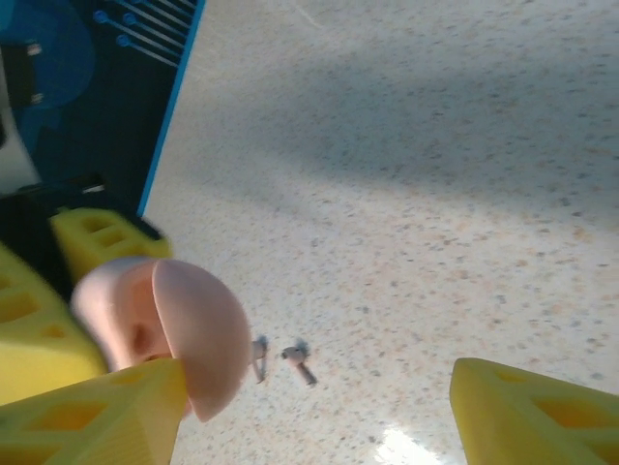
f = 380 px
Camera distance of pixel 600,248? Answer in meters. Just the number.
0.154
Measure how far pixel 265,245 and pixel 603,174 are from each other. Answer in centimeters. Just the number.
24.8
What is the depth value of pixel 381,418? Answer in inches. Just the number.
8.5
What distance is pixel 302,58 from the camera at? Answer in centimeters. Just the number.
35.8
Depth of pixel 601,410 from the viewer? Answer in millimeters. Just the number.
65
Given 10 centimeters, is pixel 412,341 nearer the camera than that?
No.
